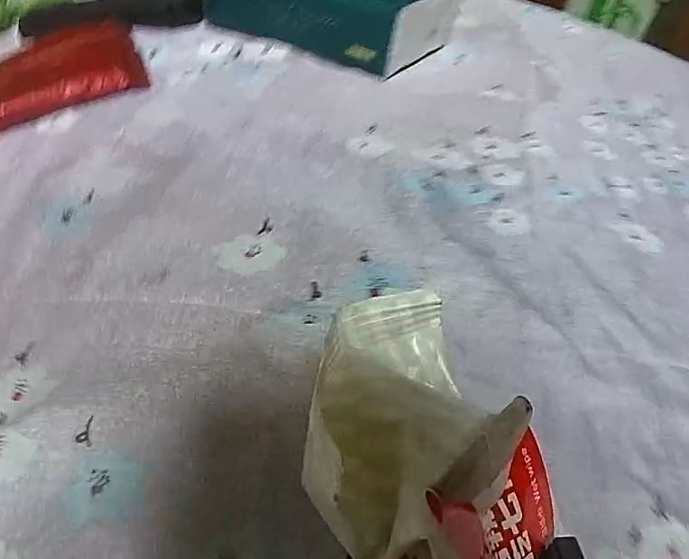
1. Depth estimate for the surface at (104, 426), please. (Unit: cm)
16 centimeters
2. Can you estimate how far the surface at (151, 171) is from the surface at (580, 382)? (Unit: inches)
8 inches
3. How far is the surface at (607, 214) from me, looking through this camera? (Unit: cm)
25 centimeters
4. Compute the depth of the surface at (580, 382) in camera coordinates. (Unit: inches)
7 inches
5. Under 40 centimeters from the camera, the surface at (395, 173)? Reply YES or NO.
YES
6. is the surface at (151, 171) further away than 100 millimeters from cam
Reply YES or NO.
YES
